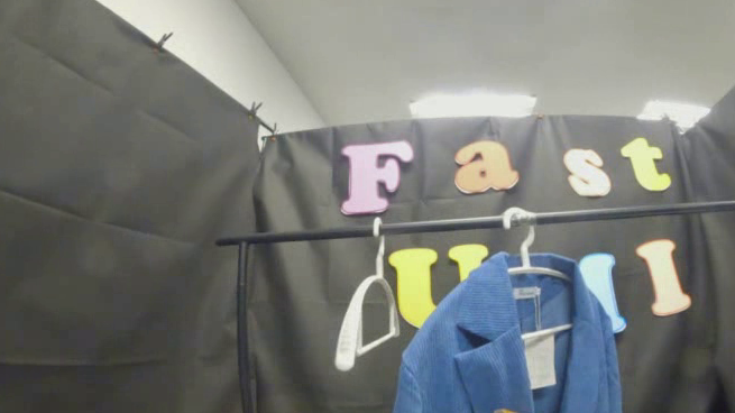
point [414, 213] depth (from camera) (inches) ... 49
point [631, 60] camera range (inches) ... 78
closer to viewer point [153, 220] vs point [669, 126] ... point [153, 220]
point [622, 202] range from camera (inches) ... 40
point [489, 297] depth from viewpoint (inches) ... 14
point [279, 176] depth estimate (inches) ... 55
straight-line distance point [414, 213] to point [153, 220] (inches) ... 34
